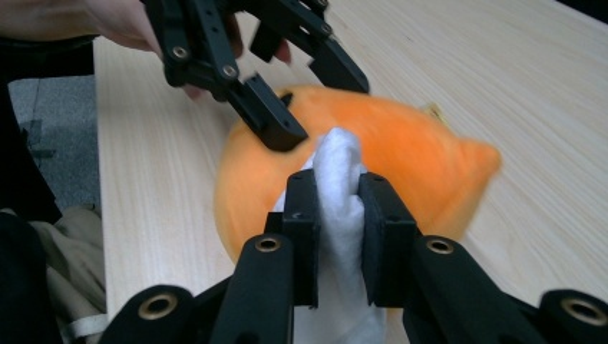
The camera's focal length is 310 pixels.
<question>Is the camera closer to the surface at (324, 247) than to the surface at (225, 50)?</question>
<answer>yes</answer>
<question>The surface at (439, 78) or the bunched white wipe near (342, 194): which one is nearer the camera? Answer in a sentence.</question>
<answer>Comparing the surface at (439, 78) with the bunched white wipe near (342, 194), the nearer to the camera is the bunched white wipe near (342, 194).</answer>
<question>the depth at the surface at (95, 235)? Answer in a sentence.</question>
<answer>The distance from the camera to the surface at (95, 235) comes out to 316 mm.</answer>
